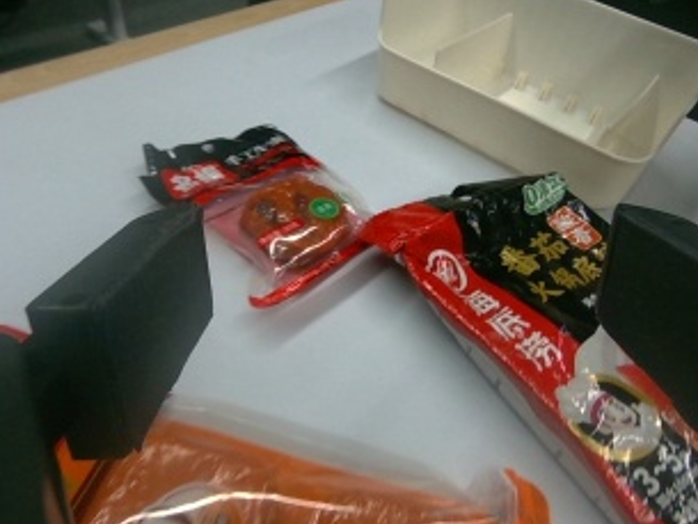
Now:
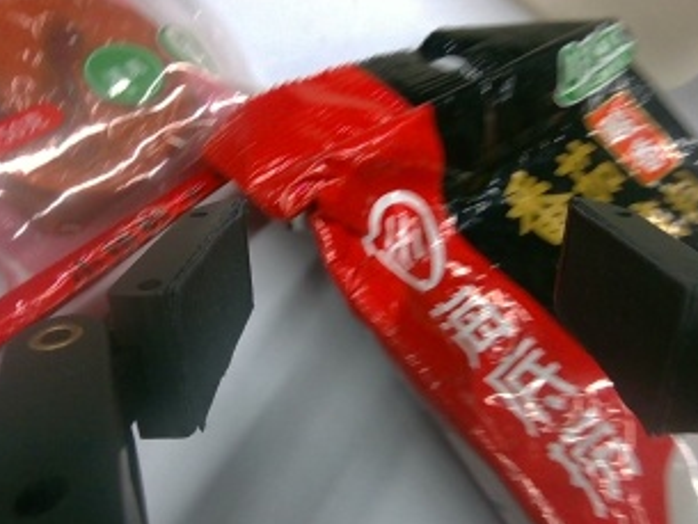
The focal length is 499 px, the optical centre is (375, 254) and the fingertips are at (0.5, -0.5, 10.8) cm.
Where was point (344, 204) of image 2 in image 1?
[416, 248]
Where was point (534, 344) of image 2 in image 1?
[509, 308]
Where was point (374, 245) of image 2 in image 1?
[431, 270]
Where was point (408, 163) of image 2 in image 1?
[445, 236]
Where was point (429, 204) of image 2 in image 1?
[456, 256]
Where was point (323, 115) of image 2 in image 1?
[404, 219]
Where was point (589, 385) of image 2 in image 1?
[536, 323]
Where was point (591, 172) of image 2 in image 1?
[550, 245]
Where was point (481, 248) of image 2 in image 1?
[484, 276]
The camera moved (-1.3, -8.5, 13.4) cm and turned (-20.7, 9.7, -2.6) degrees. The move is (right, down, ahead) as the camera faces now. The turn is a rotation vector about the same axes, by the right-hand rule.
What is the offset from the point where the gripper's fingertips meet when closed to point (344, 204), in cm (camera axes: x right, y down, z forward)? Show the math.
In image 1: (416, 248)
Lens distortion: small
Corrected for the turn = (416, 248) rotated by (20.7, -9.7, 2.6) degrees = (335, 58)
Disparity in y = 58 - 204 = -146 px
Pixels from centre = 58 - 254 = -196 px
Depth = (focal length * move down - pixels from centre * move ahead) / disparity = (499 * (-8.5) - (-196) * 13.4) / (-146) = (-4241.5 - (-2626.4)) / (-146) = -1615.1 / (-146) = 11.1 cm
Right of the camera = (x - centre x) * depth / focal length = (344 - 375) * 11.1 / 499 = -0.7 cm
Down from the camera = (y - centre y) * depth / focal length = (204 - 254) * 11.1 / 499 = -1.1 cm
Offset = (right, down, depth) - fingertips = (-0.7, -1.1, 11.1) - (0.5, -0.5, 10.8) = (-1.2, -0.6, 0.3) cm
Would the fingertips close on that exact spot? yes
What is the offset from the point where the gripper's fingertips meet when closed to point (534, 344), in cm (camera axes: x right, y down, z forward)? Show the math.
In image 1: (509, 308)
Lens distortion: small
Corrected for the turn = (509, 308) rotated by (20.7, -9.7, 2.6) degrees = (424, 130)
Disparity in y = 130 - 344 = -214 px
Pixels from centre = 130 - 254 = -124 px
Depth = (focal length * move down - pixels from centre * move ahead) / disparity = (499 * (-8.5) - (-124) * 13.4) / (-214) = (-4241.5 - (-1661.6)) / (-214) = -2579.9 / (-214) = 12.1 cm
Right of the camera = (x - centre x) * depth / focal length = (534 - 375) * 12.1 / 499 = 3.9 cm
Down from the camera = (y - centre y) * depth / focal length = (344 - 254) * 12.1 / 499 = 2.2 cm
Offset = (right, down, depth) - fingertips = (3.9, 2.2, 12.1) - (0.5, -0.5, 10.8) = (3.4, 2.7, 1.3) cm
Would the fingertips close on that exact spot? no
